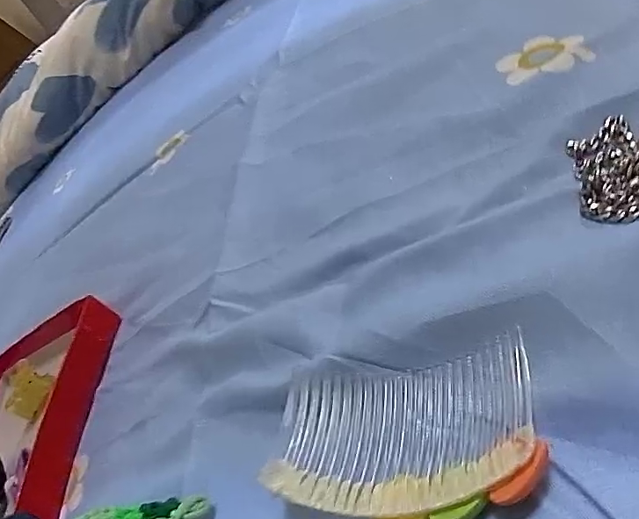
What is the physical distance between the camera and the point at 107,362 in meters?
0.31

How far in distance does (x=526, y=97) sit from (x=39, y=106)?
0.90 m

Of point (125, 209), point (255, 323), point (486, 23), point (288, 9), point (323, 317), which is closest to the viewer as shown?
point (323, 317)

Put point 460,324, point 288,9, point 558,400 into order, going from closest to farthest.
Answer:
point 558,400 → point 460,324 → point 288,9

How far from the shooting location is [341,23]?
1.376 ft

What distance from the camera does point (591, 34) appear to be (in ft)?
0.76

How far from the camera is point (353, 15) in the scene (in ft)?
1.37

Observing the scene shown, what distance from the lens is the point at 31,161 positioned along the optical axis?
0.91m

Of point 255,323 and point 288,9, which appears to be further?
point 288,9

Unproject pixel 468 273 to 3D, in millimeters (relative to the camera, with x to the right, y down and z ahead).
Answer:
(51, 4, 182)

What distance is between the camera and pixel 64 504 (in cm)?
25.6

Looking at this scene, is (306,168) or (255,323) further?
(306,168)

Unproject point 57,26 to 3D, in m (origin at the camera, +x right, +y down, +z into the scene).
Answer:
(-0.910, -0.834, 1.575)

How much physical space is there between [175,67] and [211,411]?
0.60 metres

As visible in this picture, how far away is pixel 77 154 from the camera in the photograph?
77.4cm

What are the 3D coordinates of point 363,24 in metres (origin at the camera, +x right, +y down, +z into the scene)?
(0.025, -0.183, 0.391)

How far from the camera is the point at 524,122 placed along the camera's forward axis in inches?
8.53

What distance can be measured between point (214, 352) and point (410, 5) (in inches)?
11.18

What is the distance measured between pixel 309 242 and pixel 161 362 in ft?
0.32

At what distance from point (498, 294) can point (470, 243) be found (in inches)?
1.38

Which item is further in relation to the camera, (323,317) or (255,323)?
(255,323)

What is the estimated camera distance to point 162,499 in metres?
0.20

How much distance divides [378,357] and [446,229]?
0.06 metres
